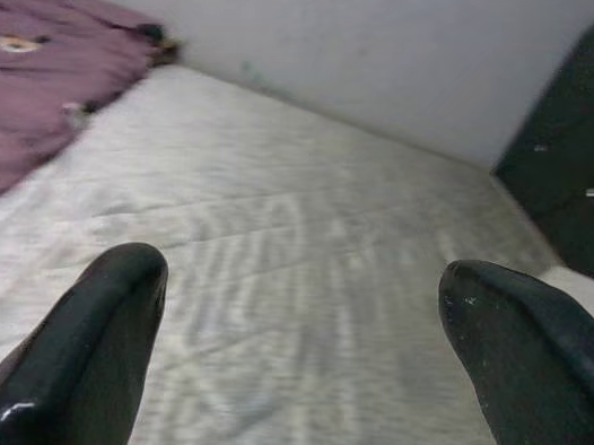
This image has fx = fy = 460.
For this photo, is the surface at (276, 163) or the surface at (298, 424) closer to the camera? the surface at (298, 424)
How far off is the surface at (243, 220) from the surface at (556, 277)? approx. 52.4cm
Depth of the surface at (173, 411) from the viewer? approx. 44.3cm
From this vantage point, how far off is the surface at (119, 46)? approx. 113.2cm
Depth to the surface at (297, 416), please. approx. 49.1cm
